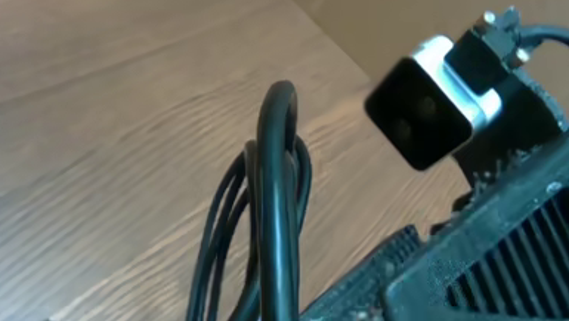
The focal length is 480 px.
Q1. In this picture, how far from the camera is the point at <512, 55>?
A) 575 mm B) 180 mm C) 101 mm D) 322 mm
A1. B) 180 mm

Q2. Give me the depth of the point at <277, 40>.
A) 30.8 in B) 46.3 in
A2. A) 30.8 in

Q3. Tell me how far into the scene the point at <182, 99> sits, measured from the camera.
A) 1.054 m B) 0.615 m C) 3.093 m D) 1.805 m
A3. B) 0.615 m

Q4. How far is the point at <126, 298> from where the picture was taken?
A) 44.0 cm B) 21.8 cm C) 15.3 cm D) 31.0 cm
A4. A) 44.0 cm

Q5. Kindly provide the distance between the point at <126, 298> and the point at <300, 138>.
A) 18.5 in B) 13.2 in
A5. B) 13.2 in

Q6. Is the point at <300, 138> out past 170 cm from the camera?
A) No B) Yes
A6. A) No

